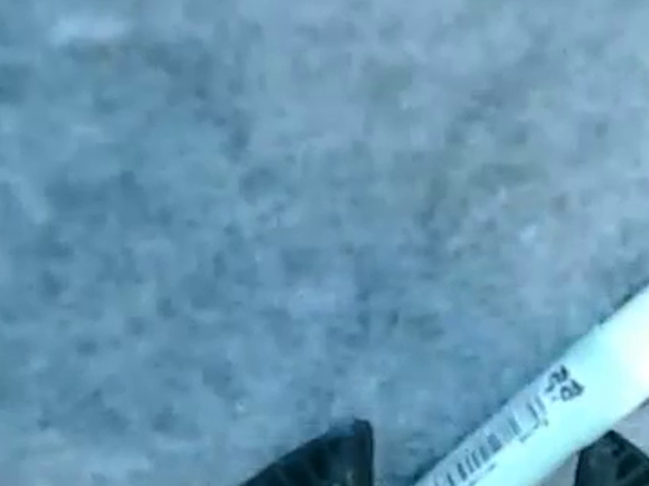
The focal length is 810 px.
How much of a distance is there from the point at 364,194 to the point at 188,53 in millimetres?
28

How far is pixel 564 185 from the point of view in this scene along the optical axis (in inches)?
4.32

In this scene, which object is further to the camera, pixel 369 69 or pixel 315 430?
pixel 315 430

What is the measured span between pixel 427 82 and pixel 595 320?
0.047 m

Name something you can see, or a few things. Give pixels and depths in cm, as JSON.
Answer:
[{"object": "pen", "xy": [584, 392], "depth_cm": 12.2}]

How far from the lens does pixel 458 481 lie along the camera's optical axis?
13.2 cm

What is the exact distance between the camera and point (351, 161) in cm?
10.8

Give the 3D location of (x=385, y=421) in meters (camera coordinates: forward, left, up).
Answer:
(0.132, -0.010, -0.029)

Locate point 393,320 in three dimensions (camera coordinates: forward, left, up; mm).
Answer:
(121, -10, -12)

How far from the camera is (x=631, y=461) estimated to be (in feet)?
0.366

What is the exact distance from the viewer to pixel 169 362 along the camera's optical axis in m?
0.125

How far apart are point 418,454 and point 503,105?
6.3 centimetres

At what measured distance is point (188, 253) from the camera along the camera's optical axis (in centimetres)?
11.5

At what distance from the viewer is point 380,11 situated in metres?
0.098

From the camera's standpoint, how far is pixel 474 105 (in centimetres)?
10.4
